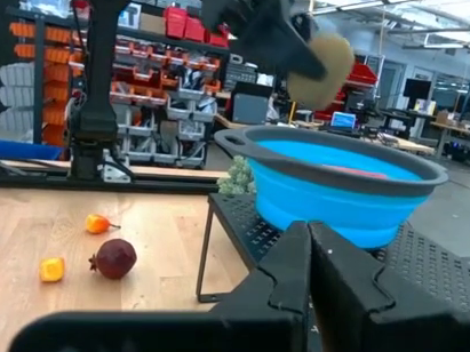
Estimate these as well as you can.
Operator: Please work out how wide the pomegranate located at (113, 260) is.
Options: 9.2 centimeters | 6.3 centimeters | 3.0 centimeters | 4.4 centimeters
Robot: 4.4 centimeters
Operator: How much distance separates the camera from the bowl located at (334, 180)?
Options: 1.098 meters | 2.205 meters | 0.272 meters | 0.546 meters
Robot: 0.272 meters
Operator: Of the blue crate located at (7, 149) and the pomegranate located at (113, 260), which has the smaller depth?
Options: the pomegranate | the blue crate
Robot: the pomegranate
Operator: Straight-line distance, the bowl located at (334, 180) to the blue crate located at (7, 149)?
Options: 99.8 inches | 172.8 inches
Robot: 99.8 inches
